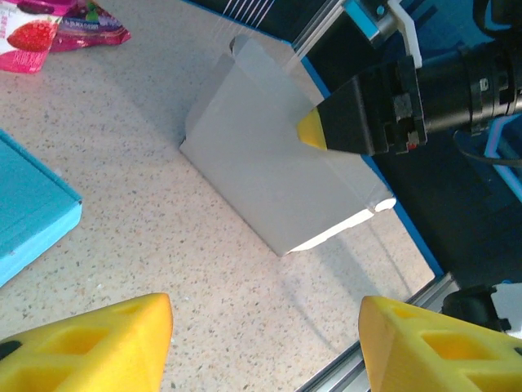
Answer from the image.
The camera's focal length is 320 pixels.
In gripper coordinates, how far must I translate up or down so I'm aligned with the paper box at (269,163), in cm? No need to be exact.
down: 5 cm
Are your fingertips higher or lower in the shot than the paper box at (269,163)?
lower
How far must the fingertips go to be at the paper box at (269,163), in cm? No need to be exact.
~26 cm
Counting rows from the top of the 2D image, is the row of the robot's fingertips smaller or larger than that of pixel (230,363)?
smaller
